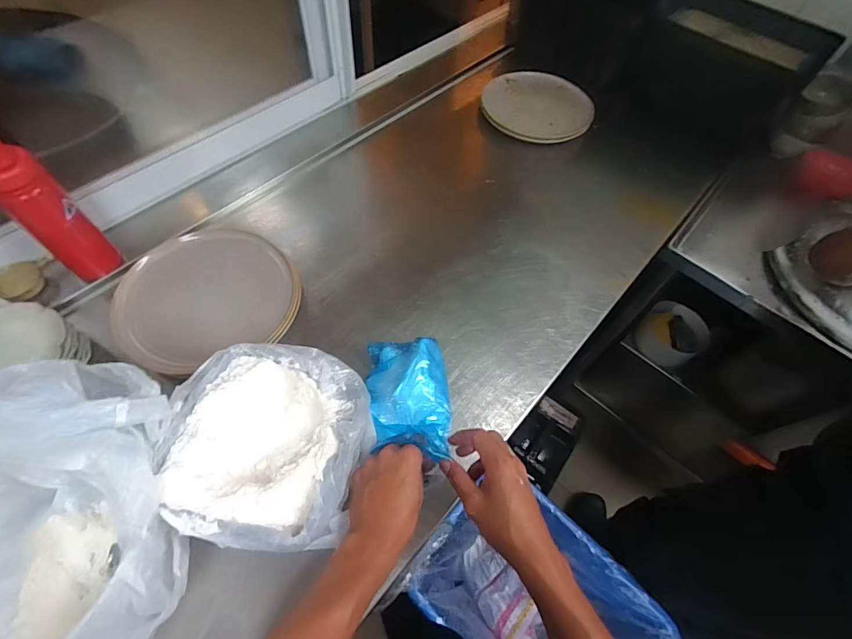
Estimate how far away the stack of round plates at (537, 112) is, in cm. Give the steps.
Endpoints: (480, 107), (595, 107)
Real span: about 27.8 cm
Span in the image = 595 - 480 = 115 px
Focal length: about 410 px
Distance = focal length * real span / span in the image = 410 * 27.8 / 115 = 99.1 cm
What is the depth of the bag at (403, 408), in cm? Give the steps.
Endpoints: (419, 337), (436, 463)
Real span: about 17.1 cm
Span in the image = sqrt((436 - 419)^2 + (463 - 337)^2) = 127 px
Distance = focal length * real span / span in the image = 410 * 17.1 / 127 = 55.2 cm
